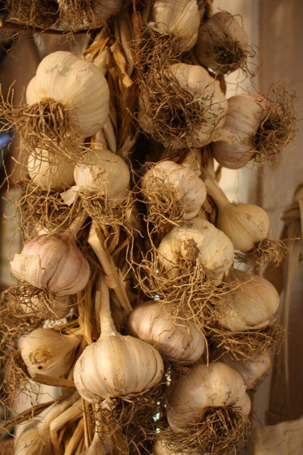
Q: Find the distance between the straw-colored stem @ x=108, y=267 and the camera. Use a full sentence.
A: The straw-colored stem @ x=108, y=267 has a depth from the camera of 0.357 meters.
